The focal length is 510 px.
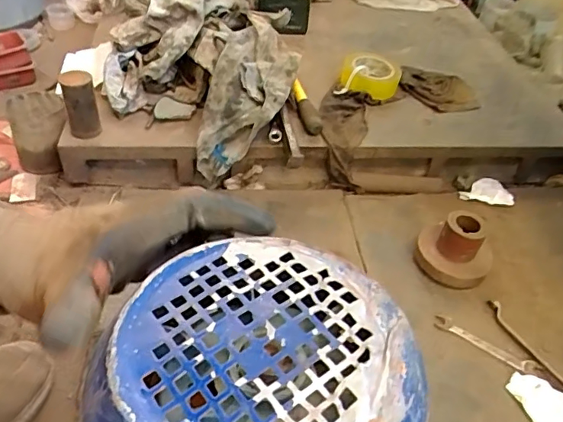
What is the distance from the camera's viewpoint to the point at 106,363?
22.5cm

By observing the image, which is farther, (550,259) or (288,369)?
(550,259)

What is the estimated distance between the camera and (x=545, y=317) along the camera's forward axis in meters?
0.80

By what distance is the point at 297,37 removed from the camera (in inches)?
47.55

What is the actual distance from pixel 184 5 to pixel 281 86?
0.24 metres

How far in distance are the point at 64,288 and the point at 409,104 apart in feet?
2.93

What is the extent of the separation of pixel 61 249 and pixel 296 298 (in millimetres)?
146

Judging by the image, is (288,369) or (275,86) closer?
(288,369)

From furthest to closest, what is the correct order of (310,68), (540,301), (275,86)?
(310,68) → (275,86) → (540,301)

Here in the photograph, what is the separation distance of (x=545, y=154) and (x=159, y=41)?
774 mm

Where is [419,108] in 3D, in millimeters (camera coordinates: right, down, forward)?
(278, -205, 1039)

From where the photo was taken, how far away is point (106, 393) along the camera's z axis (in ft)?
0.72

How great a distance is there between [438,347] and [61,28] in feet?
4.01

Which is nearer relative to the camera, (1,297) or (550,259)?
(1,297)

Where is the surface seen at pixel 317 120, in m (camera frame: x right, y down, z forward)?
(0.065, -0.162, 0.929)

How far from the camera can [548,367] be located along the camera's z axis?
719 mm

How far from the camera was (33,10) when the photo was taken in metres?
1.35

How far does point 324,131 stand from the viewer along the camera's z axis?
3.059ft

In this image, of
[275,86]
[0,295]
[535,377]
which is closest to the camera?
[0,295]

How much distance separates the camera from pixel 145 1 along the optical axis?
3.338ft

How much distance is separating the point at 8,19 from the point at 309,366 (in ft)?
4.60

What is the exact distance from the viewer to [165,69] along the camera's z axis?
3.121 feet

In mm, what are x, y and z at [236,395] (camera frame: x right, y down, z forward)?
(-19, 78, 216)
